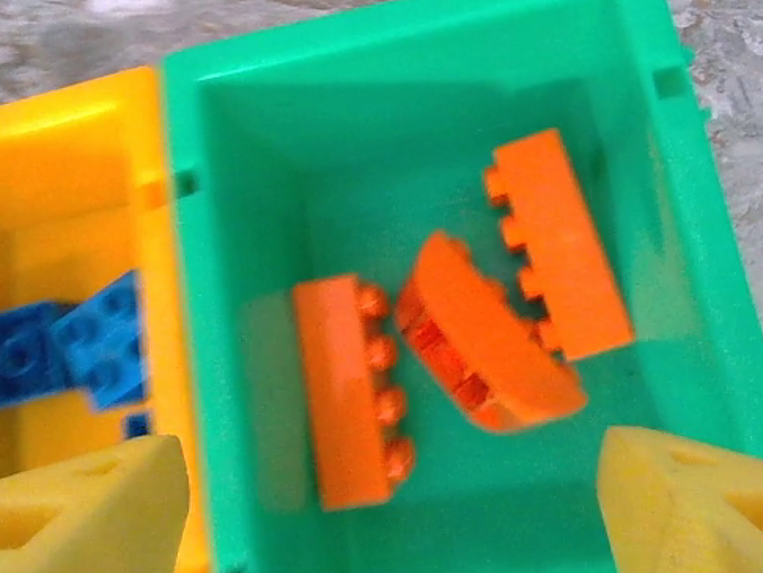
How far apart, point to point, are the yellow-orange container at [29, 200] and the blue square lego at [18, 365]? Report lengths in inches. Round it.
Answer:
2
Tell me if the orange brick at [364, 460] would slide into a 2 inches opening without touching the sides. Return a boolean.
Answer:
true
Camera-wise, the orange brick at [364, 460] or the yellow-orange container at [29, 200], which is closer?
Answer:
orange brick
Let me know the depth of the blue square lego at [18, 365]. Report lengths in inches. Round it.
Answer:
8
